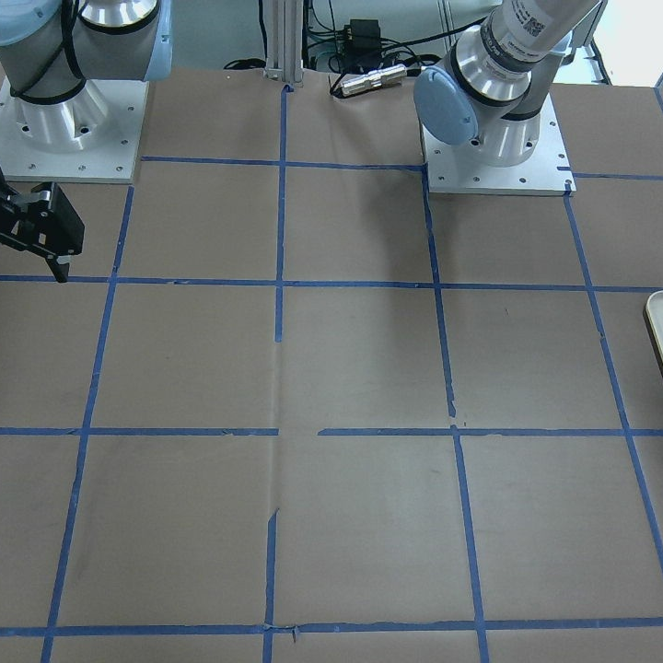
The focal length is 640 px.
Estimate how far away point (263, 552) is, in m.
0.774
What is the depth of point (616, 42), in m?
2.508
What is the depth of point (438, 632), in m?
0.739
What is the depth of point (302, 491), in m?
0.818
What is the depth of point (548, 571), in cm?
77.7
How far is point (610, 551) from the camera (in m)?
0.796
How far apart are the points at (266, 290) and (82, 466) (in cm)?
35.2
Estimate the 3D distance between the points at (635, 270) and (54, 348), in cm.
88.6
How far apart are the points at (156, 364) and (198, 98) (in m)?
0.536
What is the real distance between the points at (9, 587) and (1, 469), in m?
0.148
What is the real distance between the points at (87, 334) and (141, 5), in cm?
46.2
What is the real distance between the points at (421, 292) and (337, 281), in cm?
12.9
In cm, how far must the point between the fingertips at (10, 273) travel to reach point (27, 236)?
7.8
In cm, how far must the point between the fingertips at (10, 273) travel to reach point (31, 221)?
9.3
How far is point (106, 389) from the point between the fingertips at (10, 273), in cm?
33.5
